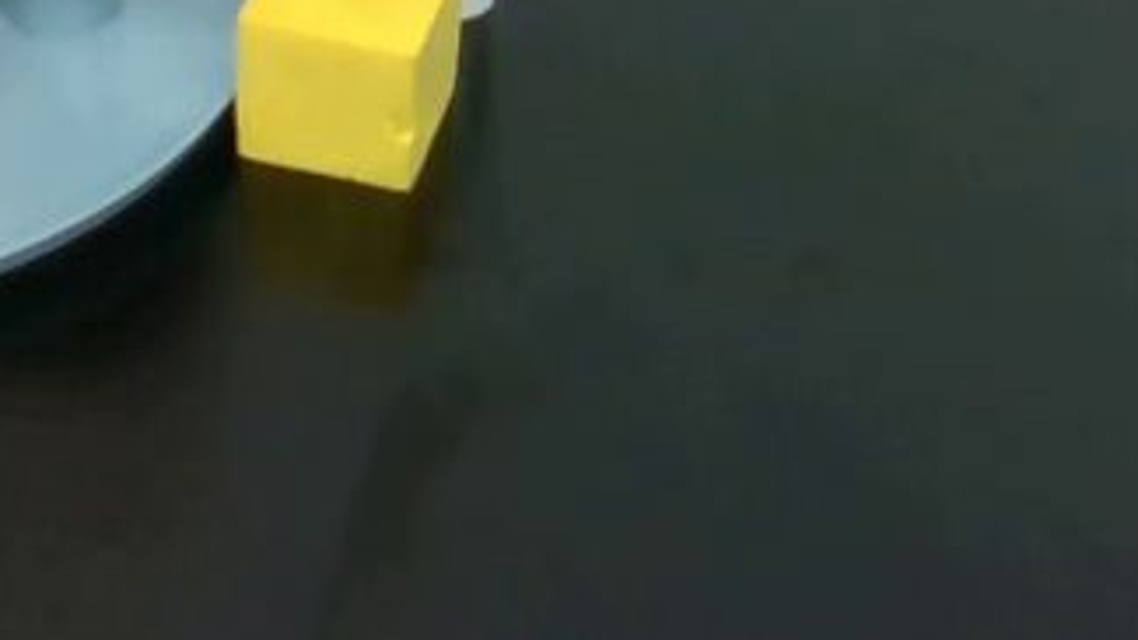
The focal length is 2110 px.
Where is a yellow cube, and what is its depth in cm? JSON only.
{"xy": [348, 33], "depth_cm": 36.6}
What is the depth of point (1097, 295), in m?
0.39
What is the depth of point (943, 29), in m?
0.44
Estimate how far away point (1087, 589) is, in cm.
33.9
